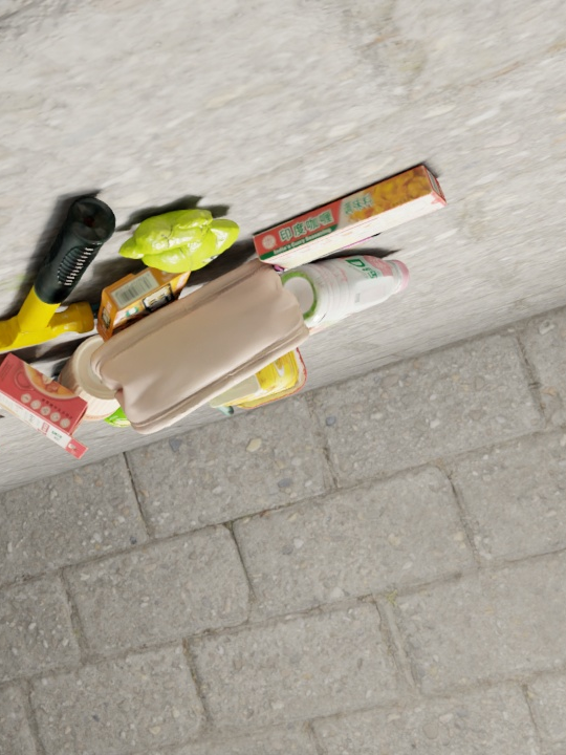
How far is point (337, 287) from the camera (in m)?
1.04
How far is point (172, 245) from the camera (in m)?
0.71
